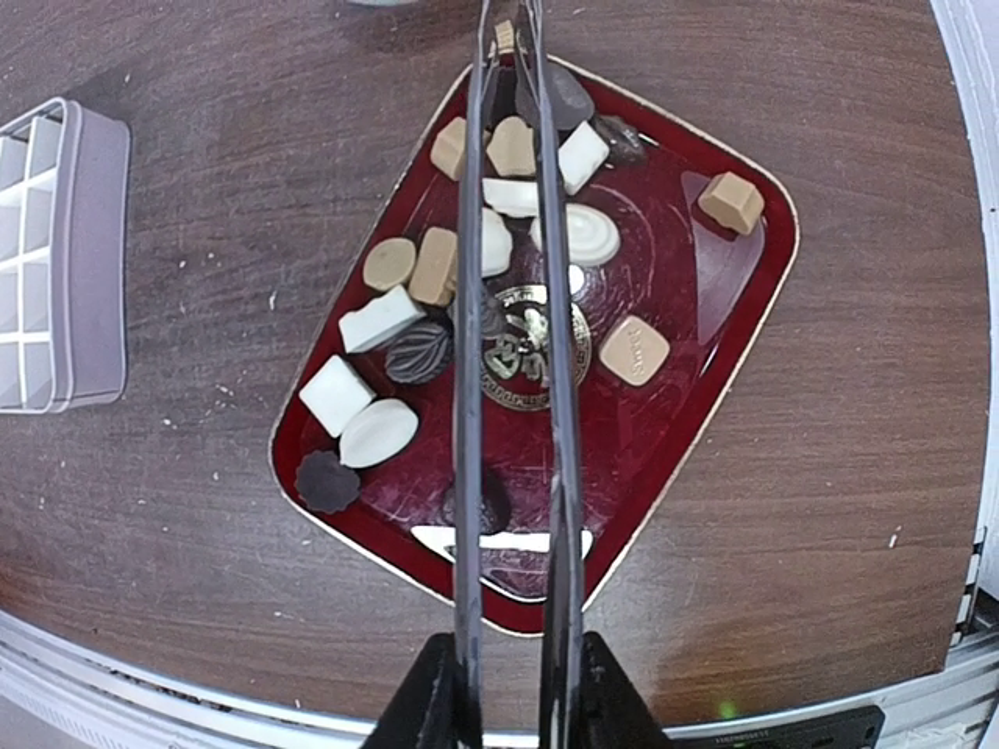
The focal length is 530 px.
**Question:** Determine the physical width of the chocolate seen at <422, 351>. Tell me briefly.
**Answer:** That'd be about 1.3 inches.

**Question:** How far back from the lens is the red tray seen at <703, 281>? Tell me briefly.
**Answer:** Looks like 8.9 inches.

